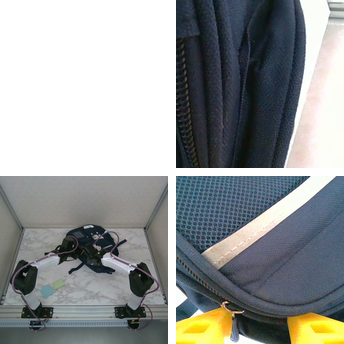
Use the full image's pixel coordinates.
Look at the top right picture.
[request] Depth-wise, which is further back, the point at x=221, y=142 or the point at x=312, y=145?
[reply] The point at x=312, y=145.
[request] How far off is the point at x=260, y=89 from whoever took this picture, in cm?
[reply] 11.6 cm.
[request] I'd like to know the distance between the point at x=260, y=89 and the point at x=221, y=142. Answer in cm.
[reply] 3.5 cm.
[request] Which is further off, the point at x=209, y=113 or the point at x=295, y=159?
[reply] The point at x=295, y=159.
